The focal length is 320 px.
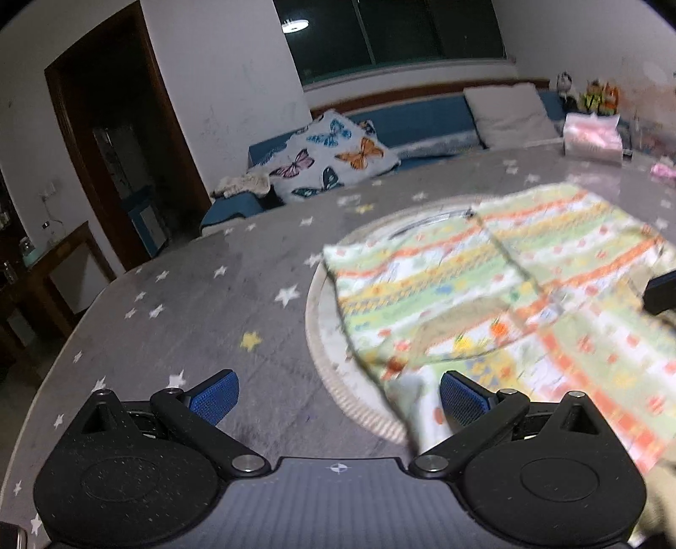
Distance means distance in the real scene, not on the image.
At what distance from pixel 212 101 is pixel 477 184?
1.799m

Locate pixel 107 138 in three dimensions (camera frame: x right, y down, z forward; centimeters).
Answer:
(-279.8, -190.0, 264.5)

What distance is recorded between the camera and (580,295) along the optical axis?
187 millimetres

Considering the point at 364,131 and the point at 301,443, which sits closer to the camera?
the point at 301,443

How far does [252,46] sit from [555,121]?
2112 mm

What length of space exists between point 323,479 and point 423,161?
1.817 m

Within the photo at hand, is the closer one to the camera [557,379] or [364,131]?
[557,379]

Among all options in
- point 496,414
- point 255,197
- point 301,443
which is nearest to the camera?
point 496,414

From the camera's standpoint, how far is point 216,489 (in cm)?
5.0

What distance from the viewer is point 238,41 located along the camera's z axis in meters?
1.346

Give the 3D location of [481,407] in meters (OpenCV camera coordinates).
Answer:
(0.050, 0.039, 0.099)

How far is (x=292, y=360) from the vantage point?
225 mm

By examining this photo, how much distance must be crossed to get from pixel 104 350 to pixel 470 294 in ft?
1.379

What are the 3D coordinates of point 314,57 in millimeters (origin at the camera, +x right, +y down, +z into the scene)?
(-207, -1919, 1985)

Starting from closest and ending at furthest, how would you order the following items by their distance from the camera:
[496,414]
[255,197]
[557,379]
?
[496,414], [557,379], [255,197]

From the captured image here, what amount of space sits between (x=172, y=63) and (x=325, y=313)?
80.61 inches

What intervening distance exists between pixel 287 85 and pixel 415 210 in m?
1.721

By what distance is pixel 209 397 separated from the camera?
109 mm

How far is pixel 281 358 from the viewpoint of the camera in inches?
9.06

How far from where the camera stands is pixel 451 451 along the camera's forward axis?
2.54 inches

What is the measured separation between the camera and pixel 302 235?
40.3 cm

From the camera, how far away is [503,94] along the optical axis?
149.5 centimetres
